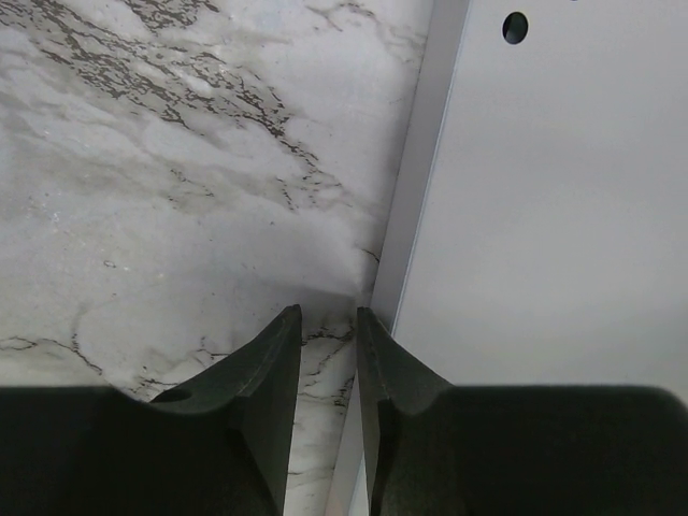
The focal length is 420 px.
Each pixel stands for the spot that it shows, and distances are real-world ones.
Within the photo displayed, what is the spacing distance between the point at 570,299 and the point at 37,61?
195mm

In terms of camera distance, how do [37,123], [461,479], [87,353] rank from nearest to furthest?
[461,479] → [37,123] → [87,353]

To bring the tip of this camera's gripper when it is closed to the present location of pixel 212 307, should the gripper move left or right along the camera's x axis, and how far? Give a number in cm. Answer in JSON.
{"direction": "left", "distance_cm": 4.0}

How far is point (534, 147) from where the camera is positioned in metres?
0.143

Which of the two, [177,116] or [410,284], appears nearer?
[177,116]

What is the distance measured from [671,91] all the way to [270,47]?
13.7 cm

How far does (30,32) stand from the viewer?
110mm

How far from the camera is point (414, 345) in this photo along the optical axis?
164 mm

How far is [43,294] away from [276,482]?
96 mm

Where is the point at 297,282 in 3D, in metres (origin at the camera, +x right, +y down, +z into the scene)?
(-0.018, 0.007, 0.148)

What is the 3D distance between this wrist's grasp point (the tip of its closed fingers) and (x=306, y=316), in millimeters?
9

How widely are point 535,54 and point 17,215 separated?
0.167 m

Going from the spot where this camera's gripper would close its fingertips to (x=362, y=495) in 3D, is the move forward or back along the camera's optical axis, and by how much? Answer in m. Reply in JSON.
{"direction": "forward", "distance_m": 0.025}

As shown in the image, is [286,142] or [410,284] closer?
[286,142]

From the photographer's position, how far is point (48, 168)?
0.121 meters

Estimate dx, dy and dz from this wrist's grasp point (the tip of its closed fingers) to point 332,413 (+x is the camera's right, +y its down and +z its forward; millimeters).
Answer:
(1, 42, 20)

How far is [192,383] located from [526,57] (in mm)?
134

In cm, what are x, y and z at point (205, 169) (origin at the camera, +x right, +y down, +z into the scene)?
(-4.4, -2.9, 13.0)

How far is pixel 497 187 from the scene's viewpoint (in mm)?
146

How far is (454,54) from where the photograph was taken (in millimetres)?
126

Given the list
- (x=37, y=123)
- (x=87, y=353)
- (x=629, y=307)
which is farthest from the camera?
(x=629, y=307)

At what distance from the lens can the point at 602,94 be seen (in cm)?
14.1

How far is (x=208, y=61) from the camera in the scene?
0.120 m

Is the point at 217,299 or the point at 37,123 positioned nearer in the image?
the point at 37,123

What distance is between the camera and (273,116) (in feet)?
0.421

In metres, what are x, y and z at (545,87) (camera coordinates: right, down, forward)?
(0.065, -0.058, 0.137)

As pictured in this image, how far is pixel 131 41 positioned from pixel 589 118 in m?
0.146
